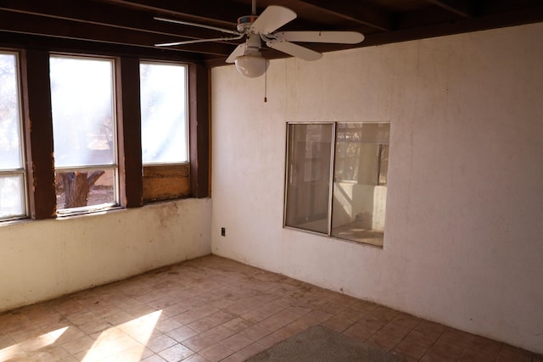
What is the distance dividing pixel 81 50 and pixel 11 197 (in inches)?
68.3

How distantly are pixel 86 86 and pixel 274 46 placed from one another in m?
2.85

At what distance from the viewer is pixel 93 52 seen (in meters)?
4.59

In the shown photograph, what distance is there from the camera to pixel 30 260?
433cm

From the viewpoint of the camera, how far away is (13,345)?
3.52m

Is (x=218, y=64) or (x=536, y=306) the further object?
(x=218, y=64)

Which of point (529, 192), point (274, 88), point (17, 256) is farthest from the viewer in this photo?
point (274, 88)

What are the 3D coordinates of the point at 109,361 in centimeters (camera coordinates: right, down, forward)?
(-128, 144, 329)

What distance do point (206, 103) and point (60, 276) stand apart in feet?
9.33

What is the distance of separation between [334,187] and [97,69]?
3.05 meters

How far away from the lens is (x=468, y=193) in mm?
3703

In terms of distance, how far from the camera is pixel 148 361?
3287 millimetres

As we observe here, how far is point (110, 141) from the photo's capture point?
4.97 m

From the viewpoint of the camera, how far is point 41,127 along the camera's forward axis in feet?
14.2

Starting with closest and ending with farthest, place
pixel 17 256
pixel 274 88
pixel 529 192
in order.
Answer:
1. pixel 529 192
2. pixel 17 256
3. pixel 274 88

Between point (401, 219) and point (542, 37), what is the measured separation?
1.95 meters

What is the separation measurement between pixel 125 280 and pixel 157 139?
1830mm

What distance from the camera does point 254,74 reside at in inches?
107

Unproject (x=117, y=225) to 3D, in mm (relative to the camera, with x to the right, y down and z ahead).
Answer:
(-1865, 545, 5008)

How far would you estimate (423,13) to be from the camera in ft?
12.2

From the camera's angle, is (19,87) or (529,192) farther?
(19,87)

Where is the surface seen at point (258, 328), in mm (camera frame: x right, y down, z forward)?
(-123, 1378, 3857)

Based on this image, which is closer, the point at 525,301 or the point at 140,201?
the point at 525,301
